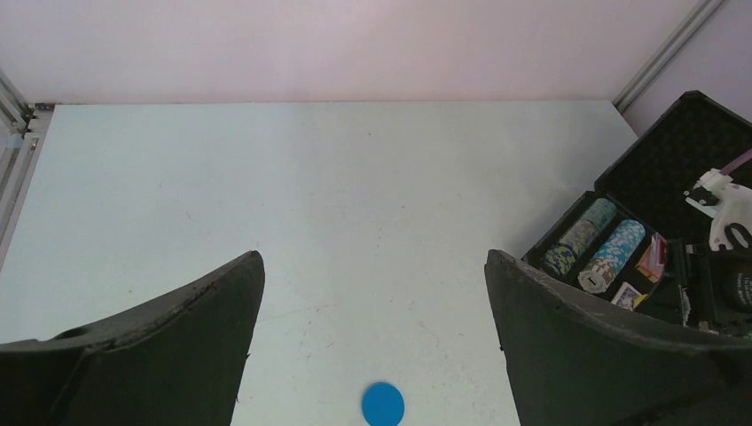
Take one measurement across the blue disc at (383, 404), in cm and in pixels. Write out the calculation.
Real size ≈ 4.9 cm
Edges: (362, 404), (403, 404)
Size in pixels = 403 - 362 = 41 px
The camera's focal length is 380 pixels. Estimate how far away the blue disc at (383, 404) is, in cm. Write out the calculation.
Distance = focal length · real size / size in pixels = 380 · 4.9 / 41 = 45.4 cm
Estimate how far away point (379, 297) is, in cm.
51.8
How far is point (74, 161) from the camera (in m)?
0.55
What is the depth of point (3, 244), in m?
0.48
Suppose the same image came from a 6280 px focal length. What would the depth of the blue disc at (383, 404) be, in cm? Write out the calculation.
Distance = focal length · real size / size in pixels = 6280 · 4.9 / 41 = 750.5 cm
